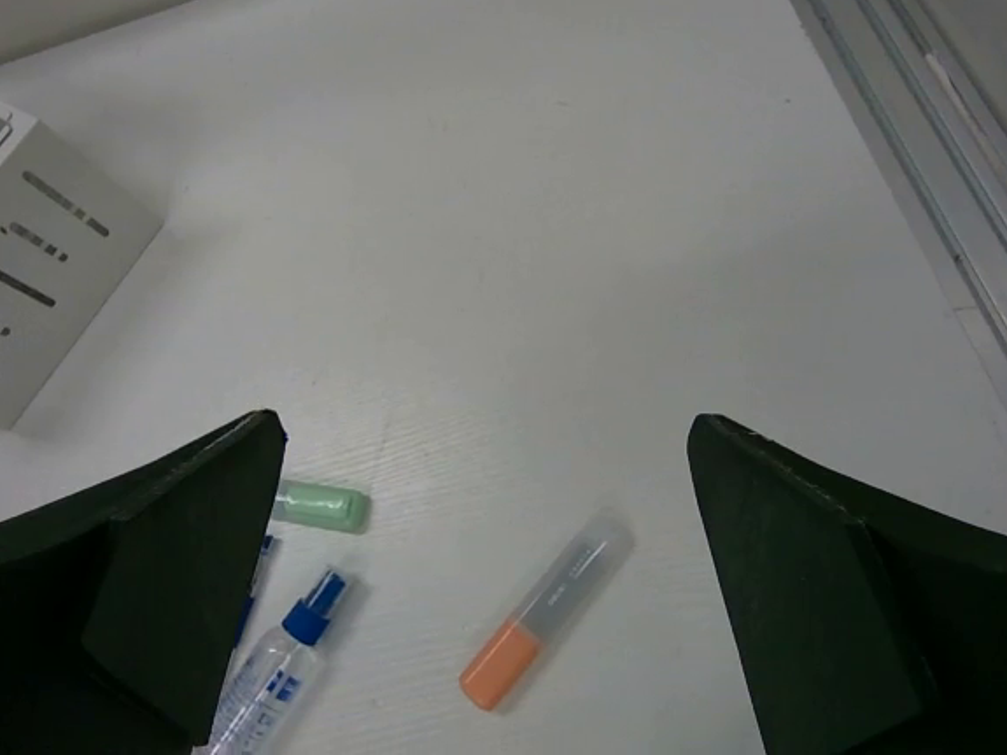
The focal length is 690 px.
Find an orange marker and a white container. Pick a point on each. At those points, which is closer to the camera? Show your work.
Orange marker: at (601, 545), depth: about 37.9 cm
White container: at (34, 237), depth: about 44.7 cm
Depths: 37.9 < 44.7
Closer: orange marker
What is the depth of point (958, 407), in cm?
36.6
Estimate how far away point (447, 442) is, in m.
0.420
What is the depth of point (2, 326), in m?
0.454
